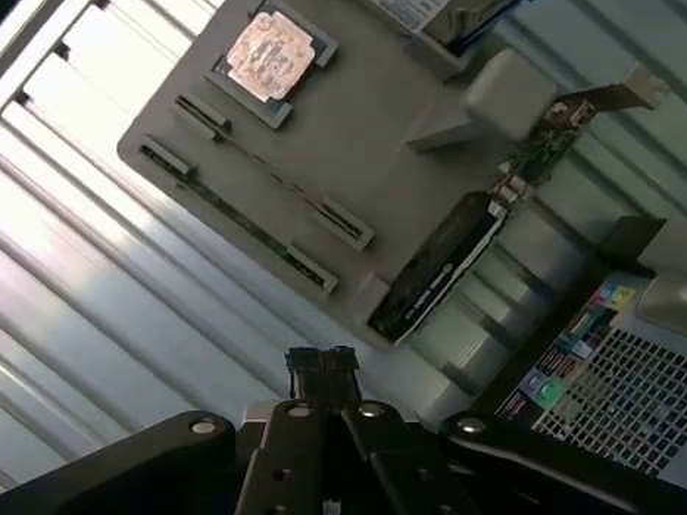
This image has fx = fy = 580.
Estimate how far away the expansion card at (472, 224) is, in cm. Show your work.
True span ≈ 18.3 cm
Edge pixels: (369, 321), (642, 68)
Span in the image = √((642 - 369)² + (321 - 68)²) = 372 px
Distance from the camera = focal length × true span / span in the image = 580 × 18.3 / 372 = 28.5 cm
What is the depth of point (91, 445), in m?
0.373
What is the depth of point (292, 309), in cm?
37.3
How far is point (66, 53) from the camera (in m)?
0.376
